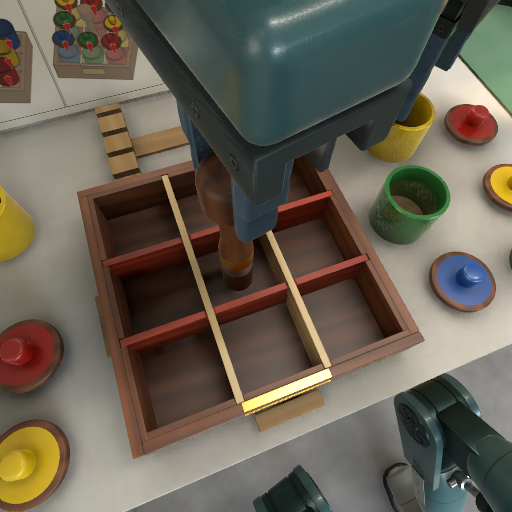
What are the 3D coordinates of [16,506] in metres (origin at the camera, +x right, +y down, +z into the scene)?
(-0.150, 0.157, 0.231)

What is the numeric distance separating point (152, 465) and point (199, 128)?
238 millimetres

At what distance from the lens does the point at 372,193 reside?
13.82 inches

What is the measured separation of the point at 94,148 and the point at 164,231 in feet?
0.41

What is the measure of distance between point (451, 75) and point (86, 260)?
1.432 feet

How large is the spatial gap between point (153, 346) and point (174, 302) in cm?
3.9

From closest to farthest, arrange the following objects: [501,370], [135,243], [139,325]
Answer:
1. [139,325]
2. [135,243]
3. [501,370]

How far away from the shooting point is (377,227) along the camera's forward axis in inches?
12.77

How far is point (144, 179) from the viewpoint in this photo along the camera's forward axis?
0.30 m

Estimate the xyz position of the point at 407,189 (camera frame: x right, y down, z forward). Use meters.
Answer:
(0.136, -0.060, 0.333)

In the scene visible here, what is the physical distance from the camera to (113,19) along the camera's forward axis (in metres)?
0.35

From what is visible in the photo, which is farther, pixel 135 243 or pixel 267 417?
pixel 135 243

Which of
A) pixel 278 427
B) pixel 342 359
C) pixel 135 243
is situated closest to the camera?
pixel 342 359

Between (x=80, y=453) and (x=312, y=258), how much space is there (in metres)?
0.22

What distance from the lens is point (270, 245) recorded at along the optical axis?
0.28 m

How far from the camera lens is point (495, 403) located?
1.03 m

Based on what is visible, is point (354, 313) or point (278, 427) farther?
point (354, 313)

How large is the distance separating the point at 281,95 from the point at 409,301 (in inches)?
10.90

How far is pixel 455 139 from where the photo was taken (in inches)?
15.04

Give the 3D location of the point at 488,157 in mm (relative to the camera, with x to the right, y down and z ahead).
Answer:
(234, -99, 373)

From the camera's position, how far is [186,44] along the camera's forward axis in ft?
0.26

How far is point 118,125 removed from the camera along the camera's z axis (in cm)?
35.8

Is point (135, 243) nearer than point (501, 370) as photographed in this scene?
Yes
